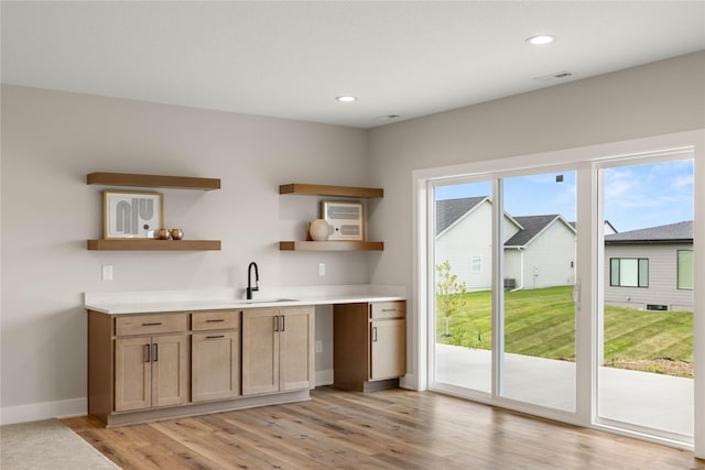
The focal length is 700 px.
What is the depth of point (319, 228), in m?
6.539
